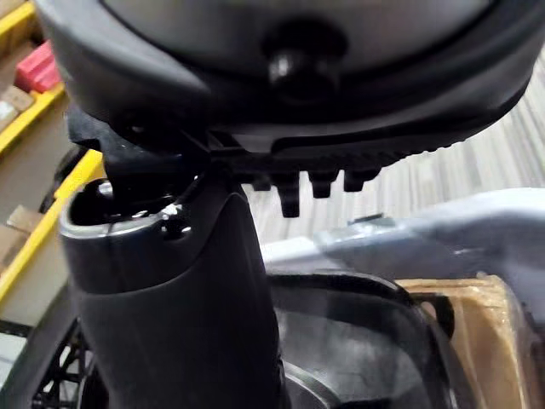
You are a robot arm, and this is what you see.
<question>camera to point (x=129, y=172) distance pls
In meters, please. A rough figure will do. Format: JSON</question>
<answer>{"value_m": 0.06}</answer>
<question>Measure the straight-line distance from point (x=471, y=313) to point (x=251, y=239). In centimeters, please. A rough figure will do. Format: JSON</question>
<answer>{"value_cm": 8}</answer>
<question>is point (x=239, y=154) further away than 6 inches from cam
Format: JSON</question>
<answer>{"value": false}</answer>
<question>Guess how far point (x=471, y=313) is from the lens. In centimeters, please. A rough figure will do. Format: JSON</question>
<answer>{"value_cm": 8}</answer>
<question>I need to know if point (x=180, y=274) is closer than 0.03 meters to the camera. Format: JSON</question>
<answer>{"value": false}</answer>
